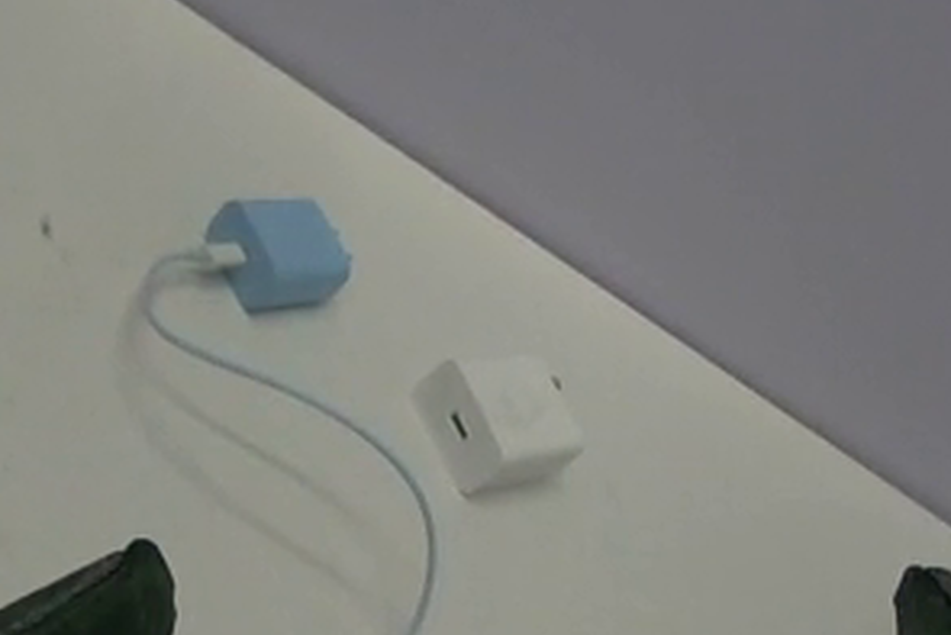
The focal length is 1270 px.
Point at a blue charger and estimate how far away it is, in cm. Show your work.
Position in the image: (294, 269)
Endpoints: (255, 201), (307, 305)
Size in the image = √((307 - 255)² + (305 - 201)²) = 116 px
Real size ≈ 4.6 cm
Depth = focal length · real size / size in the image = 1270 · 4.6 / 116 = 50.4 cm
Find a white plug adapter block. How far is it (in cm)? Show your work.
Position in the image: (501, 420)
Endpoints: (473, 363), (531, 478)
Size in the image = √((531 - 473)² + (478 - 363)²) = 129 px
Real size ≈ 5.6 cm
Depth = focal length · real size / size in the image = 1270 · 5.6 / 129 = 55.1 cm
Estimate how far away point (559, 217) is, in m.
0.670
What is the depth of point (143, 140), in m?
0.521
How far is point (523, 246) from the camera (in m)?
0.672
